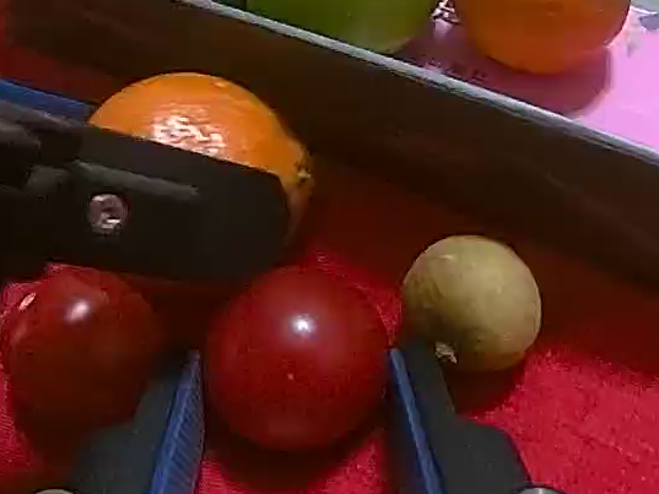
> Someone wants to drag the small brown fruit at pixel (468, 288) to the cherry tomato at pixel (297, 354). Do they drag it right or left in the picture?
Left.
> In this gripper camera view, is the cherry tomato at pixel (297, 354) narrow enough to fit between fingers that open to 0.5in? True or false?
False.
